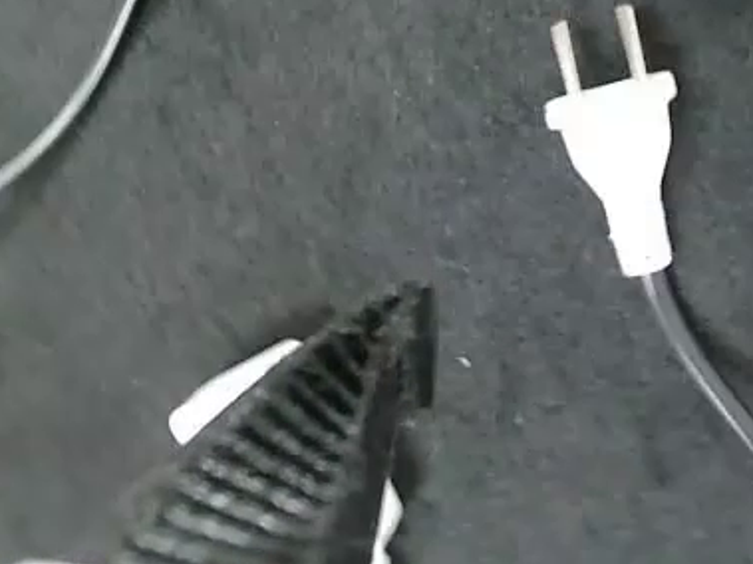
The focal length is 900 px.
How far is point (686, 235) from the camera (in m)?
0.179
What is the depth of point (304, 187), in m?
0.198
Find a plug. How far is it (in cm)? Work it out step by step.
Position in the image: (612, 126)
Edge pixels: (562, 138), (669, 141)
Size in the image = sqrt((669 - 562)^2 + (141 - 138)^2) = 107 px
Real size: about 2.1 cm
Distance = focal length * real size / size in the image = 900 * 2.1 / 107 = 17.7 cm
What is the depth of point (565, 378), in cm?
19.3
